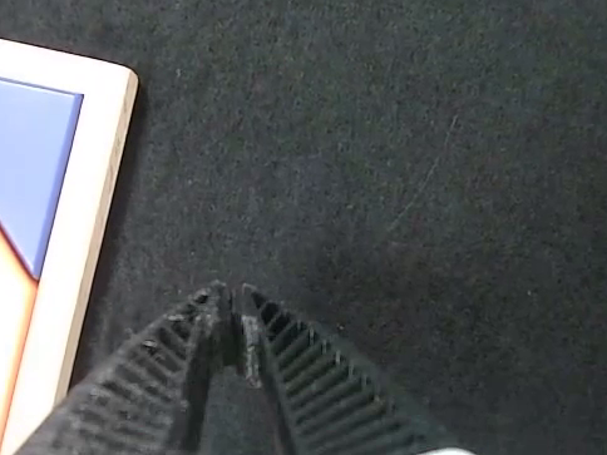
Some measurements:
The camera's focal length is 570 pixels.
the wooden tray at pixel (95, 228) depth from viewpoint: 0.145 metres
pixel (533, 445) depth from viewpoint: 0.150 metres
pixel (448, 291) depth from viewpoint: 0.151 metres
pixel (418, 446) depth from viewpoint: 0.086 metres
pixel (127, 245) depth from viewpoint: 0.147 metres
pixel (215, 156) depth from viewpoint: 0.150 metres
